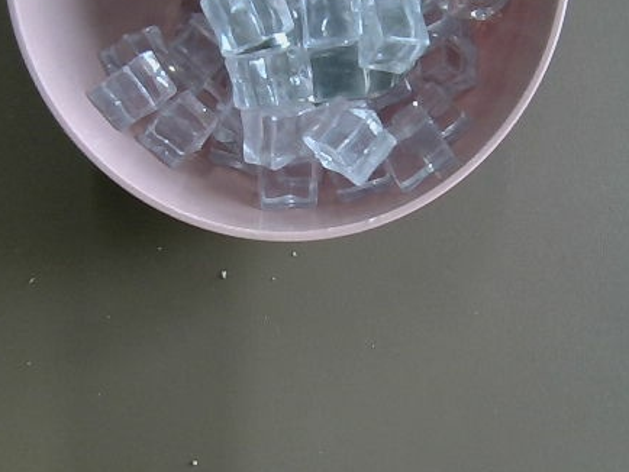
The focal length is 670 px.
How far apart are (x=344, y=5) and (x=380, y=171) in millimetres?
63

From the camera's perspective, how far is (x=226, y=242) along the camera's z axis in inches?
13.51

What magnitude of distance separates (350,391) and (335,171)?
0.12 metres

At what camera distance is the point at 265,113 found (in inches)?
10.18

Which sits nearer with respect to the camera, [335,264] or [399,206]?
[399,206]

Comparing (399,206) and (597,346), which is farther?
(597,346)

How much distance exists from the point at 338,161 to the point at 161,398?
6.95 inches

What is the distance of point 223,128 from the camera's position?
290mm

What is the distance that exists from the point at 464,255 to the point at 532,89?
4.69 inches

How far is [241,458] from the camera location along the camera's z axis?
0.35 meters

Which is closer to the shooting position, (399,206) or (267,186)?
(399,206)

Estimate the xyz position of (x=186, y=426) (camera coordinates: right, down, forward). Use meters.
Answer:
(-0.067, 0.100, 0.349)

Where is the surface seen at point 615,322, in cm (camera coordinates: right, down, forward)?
(15.3, 4.4, 33.5)

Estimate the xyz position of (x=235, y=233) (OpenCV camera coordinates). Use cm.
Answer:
(-2.9, -0.1, 24.4)

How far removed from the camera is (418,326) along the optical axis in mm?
340

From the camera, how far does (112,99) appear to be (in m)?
0.28

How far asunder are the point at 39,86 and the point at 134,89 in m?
0.04

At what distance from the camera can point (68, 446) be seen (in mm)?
353

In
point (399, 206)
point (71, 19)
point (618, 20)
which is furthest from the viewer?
point (618, 20)

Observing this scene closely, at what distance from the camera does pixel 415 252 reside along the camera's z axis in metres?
0.34

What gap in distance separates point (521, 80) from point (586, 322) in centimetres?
14.9

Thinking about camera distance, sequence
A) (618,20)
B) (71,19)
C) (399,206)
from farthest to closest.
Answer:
(618,20), (71,19), (399,206)

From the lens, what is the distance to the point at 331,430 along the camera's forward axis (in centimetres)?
34.6
